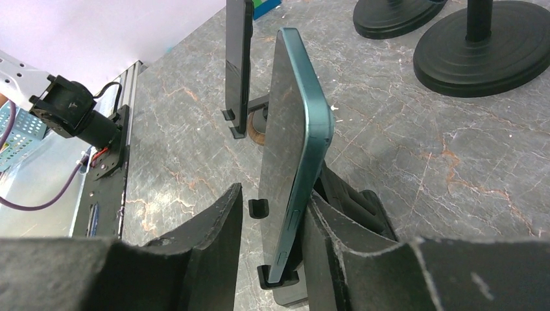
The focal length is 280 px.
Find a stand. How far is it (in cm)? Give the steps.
Pixel: (386, 19)
Edges: (353, 19), (430, 19)
Apparent size = 430 - 353 = 77 px
Actual size ≈ 9.4 cm
Depth = focal length × actual size / apparent size = 280 × 9.4 / 77 = 34.2 cm
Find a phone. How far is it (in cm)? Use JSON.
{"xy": [300, 118], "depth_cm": 9.1}
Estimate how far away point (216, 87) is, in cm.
49.4
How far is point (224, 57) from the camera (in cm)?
53.9
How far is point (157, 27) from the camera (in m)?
0.747
